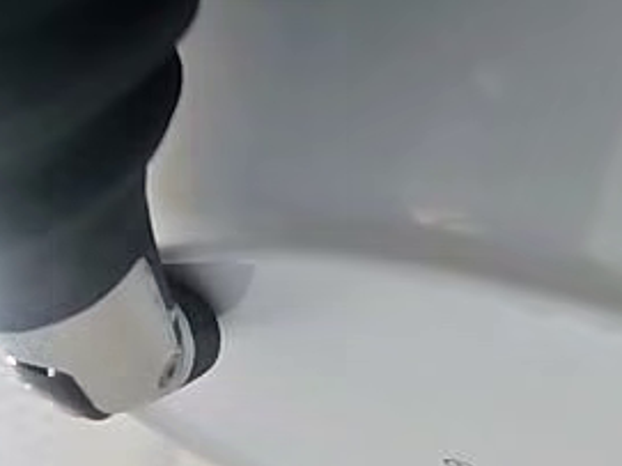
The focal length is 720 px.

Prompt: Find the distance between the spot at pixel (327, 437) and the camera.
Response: 171mm

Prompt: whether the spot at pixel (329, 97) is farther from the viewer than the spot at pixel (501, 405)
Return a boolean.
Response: False

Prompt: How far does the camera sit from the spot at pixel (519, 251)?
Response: 87mm

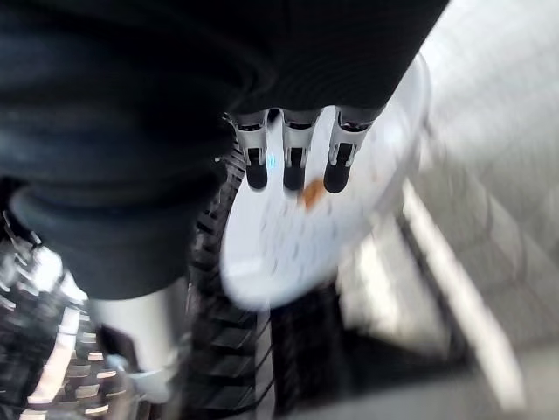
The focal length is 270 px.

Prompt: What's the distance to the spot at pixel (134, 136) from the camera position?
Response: 60mm

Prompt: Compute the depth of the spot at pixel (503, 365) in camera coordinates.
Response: 178mm

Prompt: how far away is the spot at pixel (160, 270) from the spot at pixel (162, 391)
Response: 81mm

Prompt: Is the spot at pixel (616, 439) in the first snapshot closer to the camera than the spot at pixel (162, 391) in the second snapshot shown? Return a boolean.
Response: True

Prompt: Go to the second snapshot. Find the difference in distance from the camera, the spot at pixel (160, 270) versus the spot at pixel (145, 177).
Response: 30mm

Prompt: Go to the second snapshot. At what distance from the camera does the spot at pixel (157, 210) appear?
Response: 77mm

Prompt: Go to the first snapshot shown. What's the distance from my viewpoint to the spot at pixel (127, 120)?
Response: 71mm

